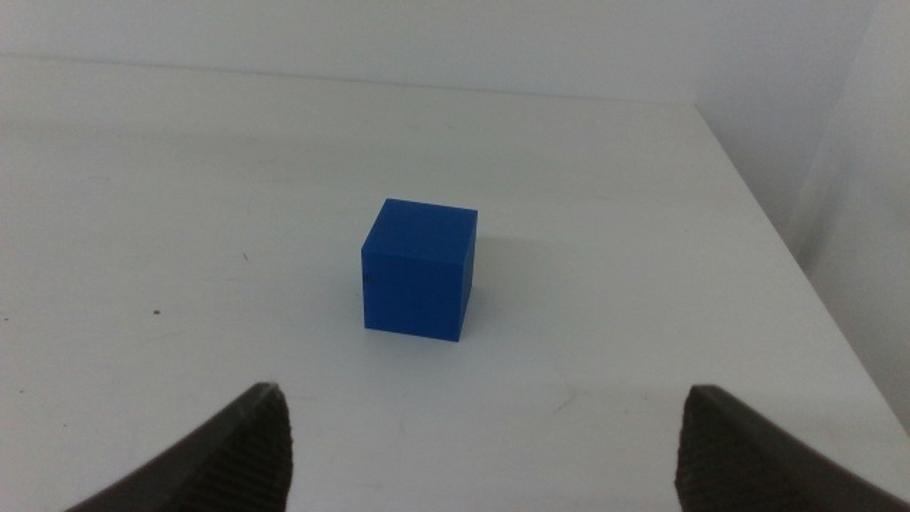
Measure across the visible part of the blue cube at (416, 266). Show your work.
True span ≈ 6.8 cm
Opposite edges: (407, 333), (425, 203)
Apparent span = √((425 - 407)² + (333 - 203)²) = 131 px
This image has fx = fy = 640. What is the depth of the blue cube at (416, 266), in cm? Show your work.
Distance = focal length × true span / apparent span = 640 × 6.8 / 131 = 33.2 cm
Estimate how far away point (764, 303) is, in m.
0.363
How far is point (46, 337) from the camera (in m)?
0.314
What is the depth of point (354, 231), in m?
0.407
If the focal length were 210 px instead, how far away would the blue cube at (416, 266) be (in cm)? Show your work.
Distance = focal length × true span / apparent span = 210 × 6.8 / 131 = 10.9 cm
